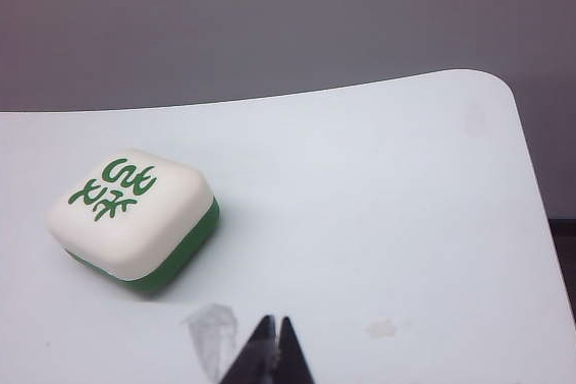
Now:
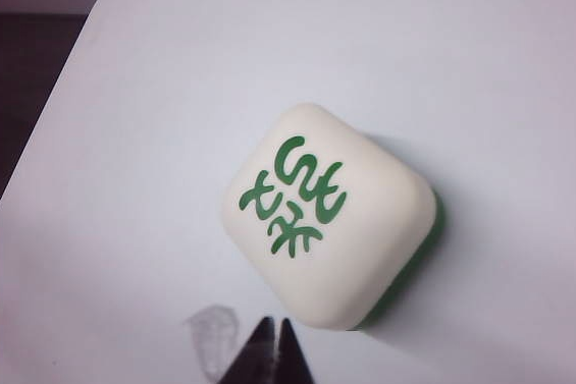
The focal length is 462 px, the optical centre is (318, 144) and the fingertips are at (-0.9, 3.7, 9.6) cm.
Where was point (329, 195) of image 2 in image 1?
[143, 181]
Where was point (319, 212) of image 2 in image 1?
[135, 190]
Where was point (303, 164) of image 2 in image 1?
[124, 170]
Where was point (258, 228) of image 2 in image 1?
[84, 210]
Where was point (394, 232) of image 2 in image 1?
[186, 197]
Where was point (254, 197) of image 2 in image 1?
[82, 194]
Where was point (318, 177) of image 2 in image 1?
[136, 174]
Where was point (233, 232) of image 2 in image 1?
[57, 226]
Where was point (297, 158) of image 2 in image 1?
[120, 168]
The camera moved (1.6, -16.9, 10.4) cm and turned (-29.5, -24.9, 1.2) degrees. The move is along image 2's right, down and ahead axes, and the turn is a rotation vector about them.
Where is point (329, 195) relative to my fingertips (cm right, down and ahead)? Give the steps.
Match in image 1: (143, 181)
Lens distortion: small
Without the rotation = (143, 181) rotated by (29.5, 24.9, -1.2) degrees = (348, -67)
Shift in y = -67 - 195 = -262 px
Pixels from centre = -67 - 144 = -211 px
Depth = (focal length × move down - pixels from centre × move ahead) / shift = (462 × (-16.9) - (-211) × 10.4) / (-262) = (-7807.8 - (-2194.4)) / (-262) = -5613.4 / (-262) = 21.4 cm
Right of the camera = (x - centre x) × depth / focal length = (329 - 318) × 21.4 / 462 = 0.5 cm
Down from the camera = (y - centre y) × depth / focal length = (195 - 144) × 21.4 / 462 = 2.4 cm
Offset = (right, down, depth) - fingertips = (0.5, 2.4, 21.4) - (-0.9, 3.7, 9.6) = (1.4, -1.3, 11.8) cm
Is that point where the fingertips would close? no
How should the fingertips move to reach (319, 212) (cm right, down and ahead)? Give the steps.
Match in image 1: (135, 190)
Lens distortion: small
Without the rotation = (135, 190) rotated by (29.5, 24.9, -1.2) degrees = (341, -56)
Shift in y = -56 - 212 = -268 px
Pixels from centre = -56 - 144 = -200 px
Depth = (focal length × move down - pixels from centre × move ahead) / shift = (462 × (-16.9) - (-200) × 10.4) / (-268) = (-7807.8 - (-2080)) / (-268) = -5727.8 / (-268) = 21.4 cm
Right of the camera = (x - centre x) × depth / focal length = (319 - 318) × 21.4 / 462 = 0.0 cm
Down from the camera = (y - centre y) × depth / focal length = (212 - 144) × 21.4 / 462 = 3.1 cm
Offset = (right, down, depth) - fingertips = (0.0, 3.1, 21.4) - (-0.9, 3.7, 9.6) = (0.9, -0.6, 11.8) cm
Is that point where the fingertips would close? no
